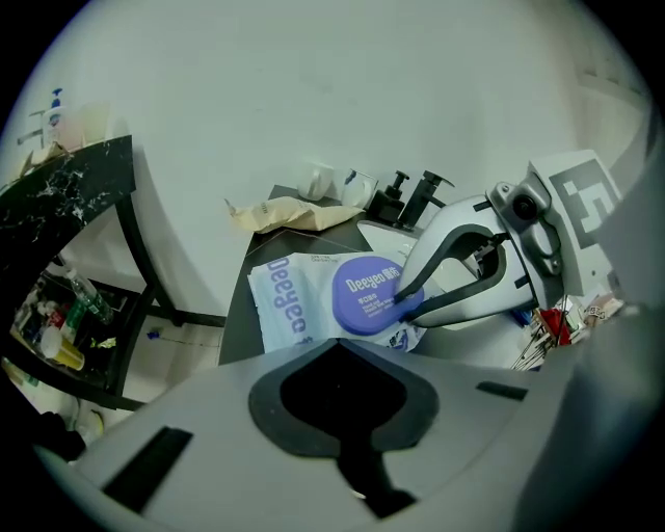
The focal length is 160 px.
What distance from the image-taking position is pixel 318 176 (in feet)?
0.93

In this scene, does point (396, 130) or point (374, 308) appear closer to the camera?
point (374, 308)

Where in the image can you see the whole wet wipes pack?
(283, 313)

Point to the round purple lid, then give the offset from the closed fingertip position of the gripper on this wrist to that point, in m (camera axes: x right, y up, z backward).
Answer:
(366, 294), offset (0.018, 0.030, -0.014)

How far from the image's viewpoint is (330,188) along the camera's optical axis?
39.2 centimetres

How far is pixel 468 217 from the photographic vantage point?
0.319 feet

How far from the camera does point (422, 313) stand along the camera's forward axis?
10.3 cm

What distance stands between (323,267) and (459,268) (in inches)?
19.44

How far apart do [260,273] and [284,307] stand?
0.115 ft

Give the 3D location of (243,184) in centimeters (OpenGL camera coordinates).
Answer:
(-22.4, 20.0, -33.1)

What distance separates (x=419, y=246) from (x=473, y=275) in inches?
19.75

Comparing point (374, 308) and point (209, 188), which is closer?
point (374, 308)

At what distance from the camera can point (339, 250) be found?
0.22m

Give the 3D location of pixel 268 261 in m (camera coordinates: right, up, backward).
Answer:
(-0.068, 0.004, -0.155)

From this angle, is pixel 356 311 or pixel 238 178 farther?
pixel 238 178

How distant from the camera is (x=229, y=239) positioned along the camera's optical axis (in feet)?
1.37

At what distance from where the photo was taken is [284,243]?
187mm

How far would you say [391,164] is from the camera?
0.37m

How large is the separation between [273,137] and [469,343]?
0.53m
